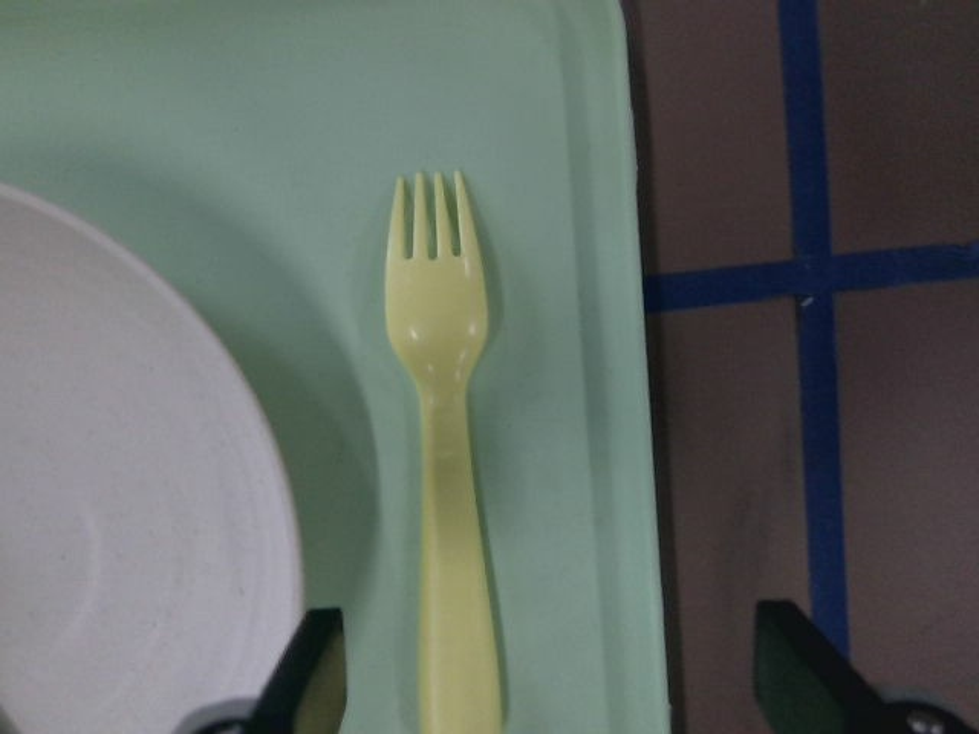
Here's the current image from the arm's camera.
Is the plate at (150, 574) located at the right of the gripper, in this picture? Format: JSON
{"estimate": false}
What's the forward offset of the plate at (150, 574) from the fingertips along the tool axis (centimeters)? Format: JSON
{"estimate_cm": 3.6}
